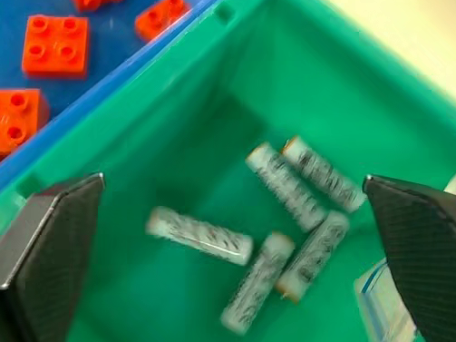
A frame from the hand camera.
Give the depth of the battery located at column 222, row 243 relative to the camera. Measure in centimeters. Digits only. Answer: 17.8
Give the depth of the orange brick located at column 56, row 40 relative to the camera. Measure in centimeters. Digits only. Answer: 19.3
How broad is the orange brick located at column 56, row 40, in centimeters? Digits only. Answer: 3.3
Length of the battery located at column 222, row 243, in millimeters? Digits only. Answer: 53
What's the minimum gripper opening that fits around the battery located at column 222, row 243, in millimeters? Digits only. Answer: 13
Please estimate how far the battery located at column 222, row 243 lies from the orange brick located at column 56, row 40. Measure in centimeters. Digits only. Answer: 13.9
